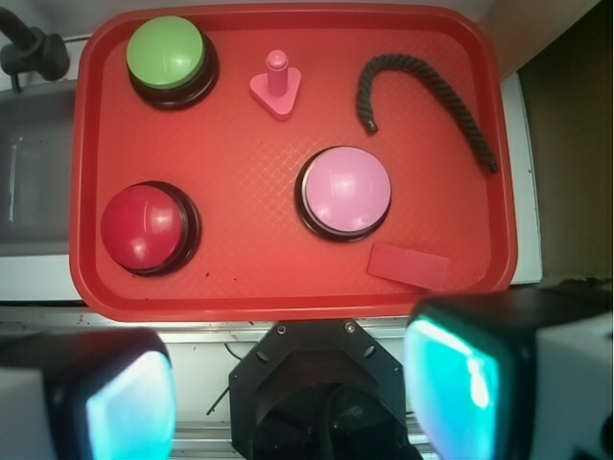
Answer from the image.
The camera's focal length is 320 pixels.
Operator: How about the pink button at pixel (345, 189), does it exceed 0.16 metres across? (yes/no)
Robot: No.
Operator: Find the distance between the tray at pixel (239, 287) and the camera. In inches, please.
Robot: Approximately 11.5 inches.
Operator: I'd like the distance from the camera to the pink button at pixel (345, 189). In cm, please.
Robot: I'd say 26.8 centimetres.
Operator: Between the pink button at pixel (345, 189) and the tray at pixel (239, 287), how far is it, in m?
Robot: Close to 0.131 metres.
